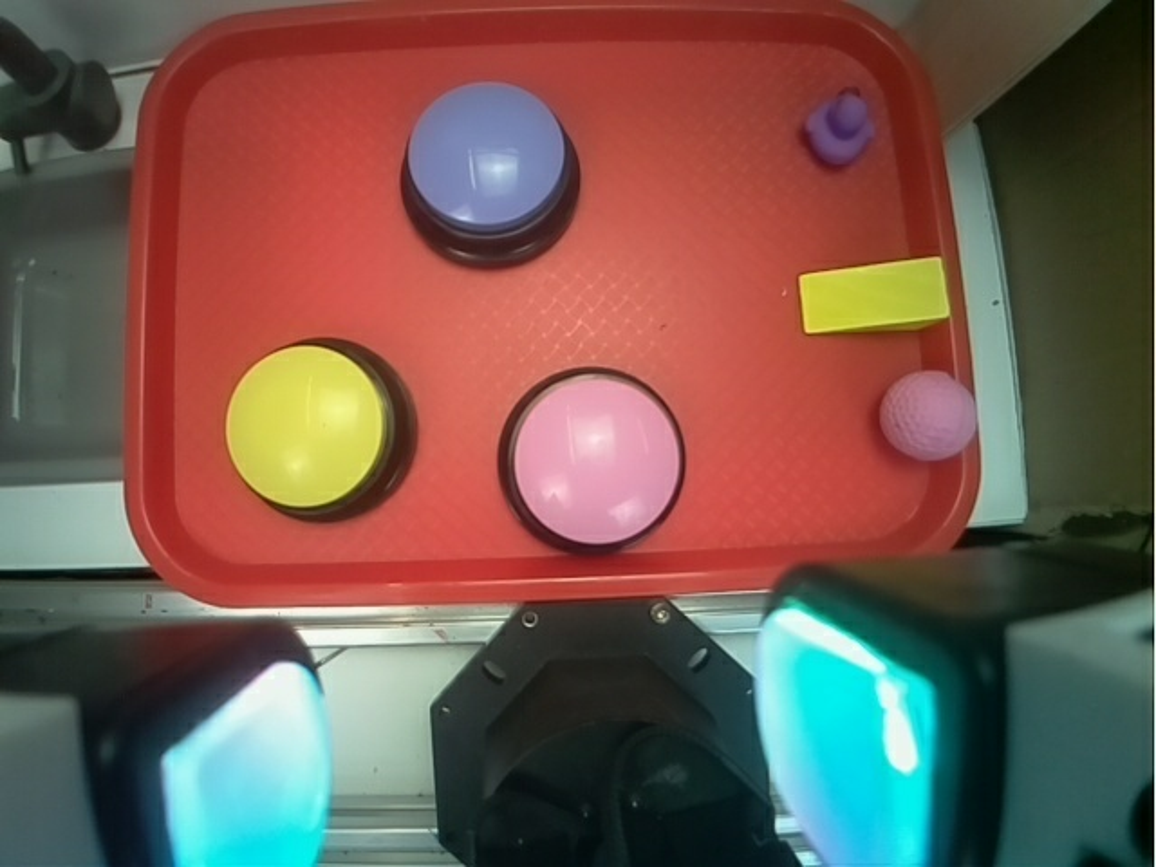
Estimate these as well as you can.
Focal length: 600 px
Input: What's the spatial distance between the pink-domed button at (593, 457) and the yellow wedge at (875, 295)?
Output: Roughly 16.3 centimeters
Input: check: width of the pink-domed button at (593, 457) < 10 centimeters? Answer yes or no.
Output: Yes
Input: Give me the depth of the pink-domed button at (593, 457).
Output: Roughly 26.4 centimeters
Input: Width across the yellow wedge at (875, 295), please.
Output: Roughly 3.2 centimeters
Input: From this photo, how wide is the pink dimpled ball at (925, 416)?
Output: Roughly 4.2 centimeters
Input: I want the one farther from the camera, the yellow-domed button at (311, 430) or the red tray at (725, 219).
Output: The red tray
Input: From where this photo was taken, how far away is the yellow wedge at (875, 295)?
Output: Roughly 28.6 centimeters
